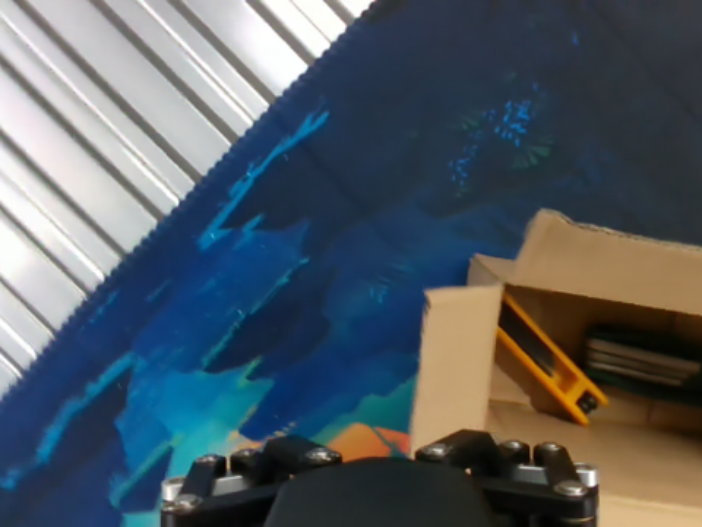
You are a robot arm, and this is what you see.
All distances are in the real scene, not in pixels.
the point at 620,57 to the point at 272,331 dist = 12.7 inches
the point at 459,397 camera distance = 13.2 inches
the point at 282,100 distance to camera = 19.2 inches
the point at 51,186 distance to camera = 19.8 inches
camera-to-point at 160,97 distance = 19.4 inches
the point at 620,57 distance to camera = 18.5 inches
